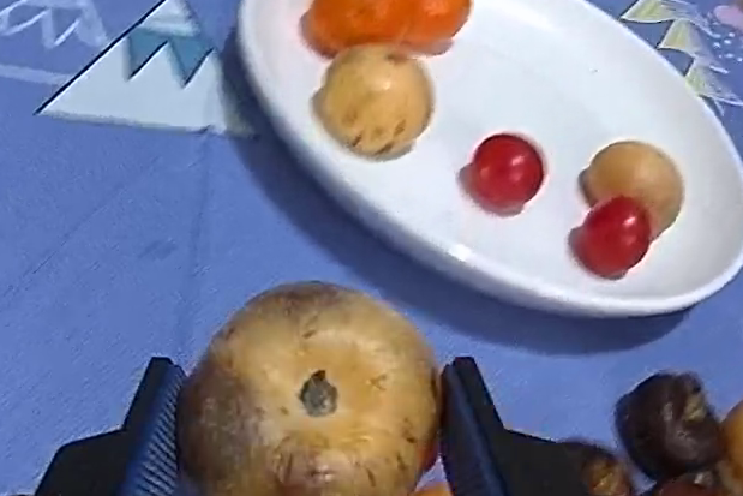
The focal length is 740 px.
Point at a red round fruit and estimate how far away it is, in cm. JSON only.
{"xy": [503, 172], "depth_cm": 28.4}
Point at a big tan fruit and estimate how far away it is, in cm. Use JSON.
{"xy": [310, 405], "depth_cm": 10.3}
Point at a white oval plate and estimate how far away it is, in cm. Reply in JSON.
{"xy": [537, 64], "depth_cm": 39.5}
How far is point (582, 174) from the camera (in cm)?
33.3
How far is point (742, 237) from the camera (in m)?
0.286
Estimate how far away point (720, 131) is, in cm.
34.9
